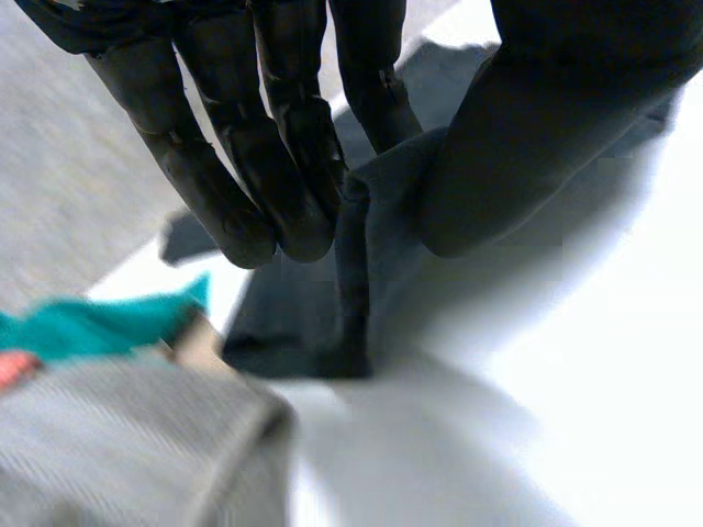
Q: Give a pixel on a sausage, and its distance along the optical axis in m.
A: No sausage in view
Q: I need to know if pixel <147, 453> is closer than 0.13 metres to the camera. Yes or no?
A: No
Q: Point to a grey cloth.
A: <109, 438>
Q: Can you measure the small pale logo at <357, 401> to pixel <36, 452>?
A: No small pale logo in this image
